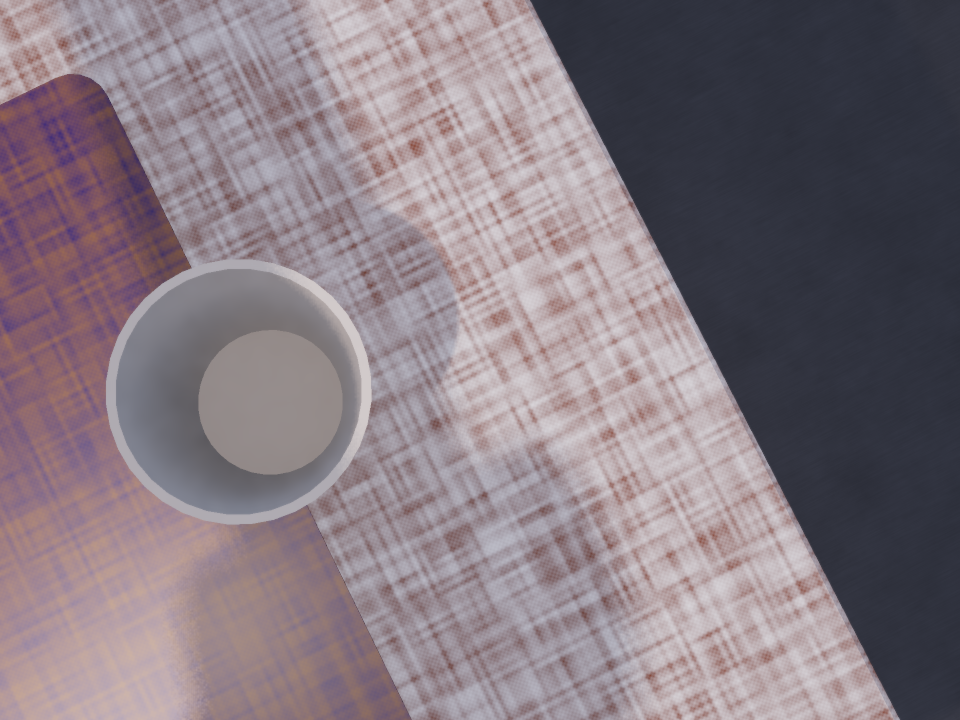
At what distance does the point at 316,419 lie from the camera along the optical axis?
63.5 centimetres

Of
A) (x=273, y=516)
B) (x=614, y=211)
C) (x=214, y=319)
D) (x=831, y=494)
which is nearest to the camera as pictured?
(x=273, y=516)

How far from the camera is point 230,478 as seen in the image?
0.611 metres

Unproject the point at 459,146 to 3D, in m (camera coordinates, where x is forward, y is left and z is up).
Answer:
(0.647, 0.007, 0.077)

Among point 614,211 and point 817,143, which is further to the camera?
point 817,143

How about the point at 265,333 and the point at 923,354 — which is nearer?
the point at 265,333

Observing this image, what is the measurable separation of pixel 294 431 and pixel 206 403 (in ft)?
0.108

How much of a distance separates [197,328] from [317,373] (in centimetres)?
5.4

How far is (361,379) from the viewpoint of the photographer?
0.552m

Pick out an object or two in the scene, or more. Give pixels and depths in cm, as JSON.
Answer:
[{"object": "cup", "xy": [238, 391], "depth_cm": 63.6}]

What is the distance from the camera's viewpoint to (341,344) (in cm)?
58.1

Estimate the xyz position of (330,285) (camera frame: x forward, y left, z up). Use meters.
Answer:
(0.644, 0.054, 0.027)

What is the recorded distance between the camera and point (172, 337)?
588 millimetres

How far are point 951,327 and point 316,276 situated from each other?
3.331ft

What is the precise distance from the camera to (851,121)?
1.558 m

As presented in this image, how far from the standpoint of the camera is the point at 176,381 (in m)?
0.609

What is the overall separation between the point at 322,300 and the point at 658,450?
15.1 cm

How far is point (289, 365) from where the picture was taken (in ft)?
2.088
